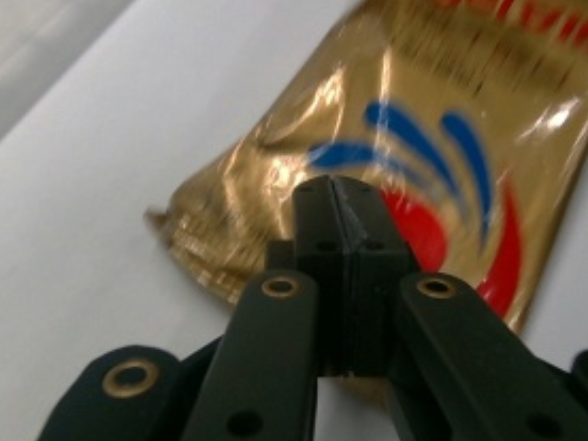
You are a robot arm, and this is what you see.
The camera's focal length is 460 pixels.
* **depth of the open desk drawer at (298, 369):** no open desk drawer in view
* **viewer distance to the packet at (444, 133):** 13.3 centimetres
